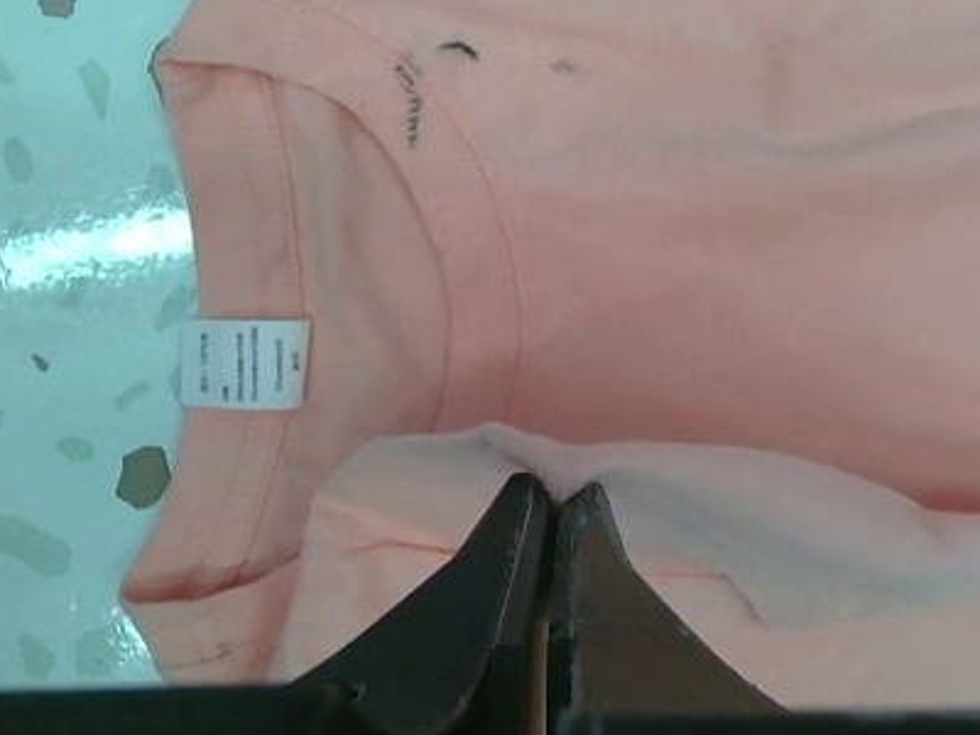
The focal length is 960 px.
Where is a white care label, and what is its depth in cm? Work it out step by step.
Pixel: (236, 363)
Edge pixels: (181, 362), (303, 367)
Size in the image = √((303 - 181)² + (367 - 362)²) = 122 px
Actual size ≈ 3.4 cm
Depth = focal length · actual size / size in the image = 960 · 3.4 / 122 = 26.8 cm
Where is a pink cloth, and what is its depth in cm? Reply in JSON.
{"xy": [834, 133], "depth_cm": 29.3}
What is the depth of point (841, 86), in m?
0.291
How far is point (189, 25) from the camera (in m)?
0.254
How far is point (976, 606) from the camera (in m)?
0.324
